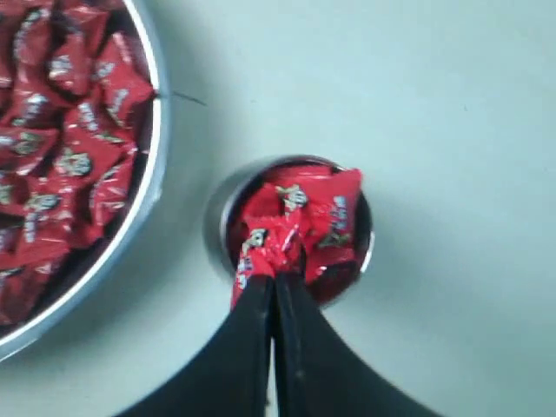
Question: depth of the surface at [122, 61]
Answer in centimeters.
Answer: 21 centimeters

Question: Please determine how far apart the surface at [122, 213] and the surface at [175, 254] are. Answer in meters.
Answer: 0.04 meters

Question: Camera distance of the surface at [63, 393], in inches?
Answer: 9 inches

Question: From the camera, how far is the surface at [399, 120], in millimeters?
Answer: 272 millimeters

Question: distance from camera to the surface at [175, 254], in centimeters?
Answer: 24 centimeters

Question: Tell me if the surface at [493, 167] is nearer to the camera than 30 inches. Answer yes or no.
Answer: yes

